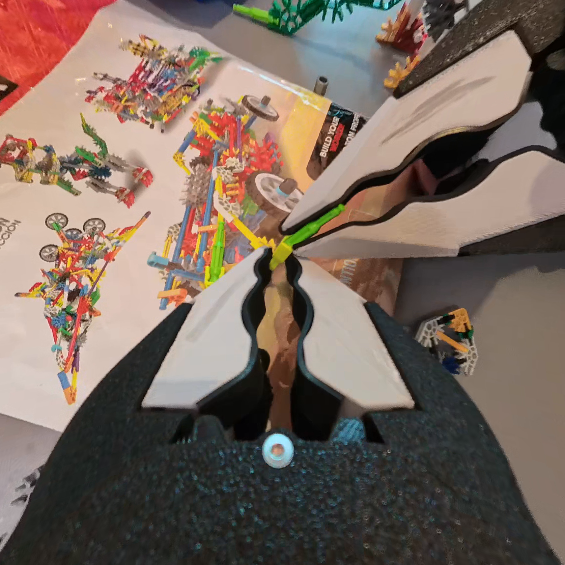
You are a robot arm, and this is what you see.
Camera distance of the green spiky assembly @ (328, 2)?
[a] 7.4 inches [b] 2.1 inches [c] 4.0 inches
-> [a]
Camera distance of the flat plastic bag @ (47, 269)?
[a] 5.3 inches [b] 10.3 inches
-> [a]
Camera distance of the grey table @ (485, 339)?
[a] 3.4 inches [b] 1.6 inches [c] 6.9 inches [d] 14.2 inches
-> [c]
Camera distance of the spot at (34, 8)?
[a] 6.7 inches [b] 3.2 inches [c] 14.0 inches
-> [a]
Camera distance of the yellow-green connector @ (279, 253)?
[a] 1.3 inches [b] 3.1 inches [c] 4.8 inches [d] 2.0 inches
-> [c]
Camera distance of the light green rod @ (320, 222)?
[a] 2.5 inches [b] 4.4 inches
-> [b]
